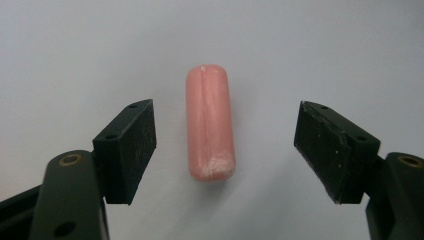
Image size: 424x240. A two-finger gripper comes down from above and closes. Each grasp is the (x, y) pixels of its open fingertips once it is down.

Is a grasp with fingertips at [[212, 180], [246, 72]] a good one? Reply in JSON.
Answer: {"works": false, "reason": "finger_hits_object"}

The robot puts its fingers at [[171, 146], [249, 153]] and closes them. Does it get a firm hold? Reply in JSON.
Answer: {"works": true}

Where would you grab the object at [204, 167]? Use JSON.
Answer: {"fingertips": [[175, 129], [244, 127]]}

